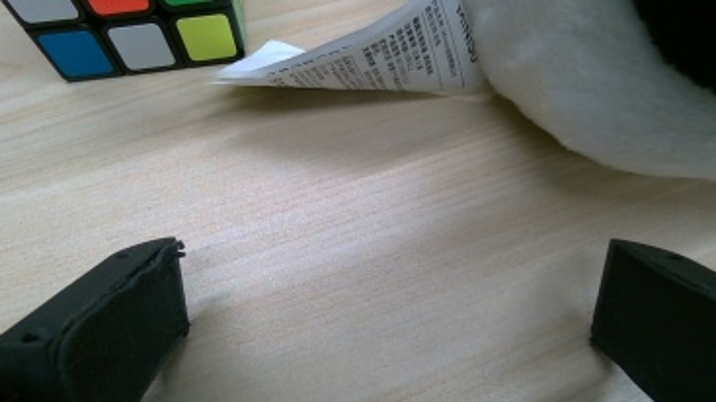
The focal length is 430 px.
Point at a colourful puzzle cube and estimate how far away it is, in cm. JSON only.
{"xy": [102, 38], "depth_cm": 11.8}
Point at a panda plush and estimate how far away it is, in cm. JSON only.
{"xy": [633, 73], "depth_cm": 7.4}
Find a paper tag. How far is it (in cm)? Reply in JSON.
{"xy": [412, 53], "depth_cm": 10.8}
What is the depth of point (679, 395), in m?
0.07
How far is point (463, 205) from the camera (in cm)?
11.1
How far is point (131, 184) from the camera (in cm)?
11.4
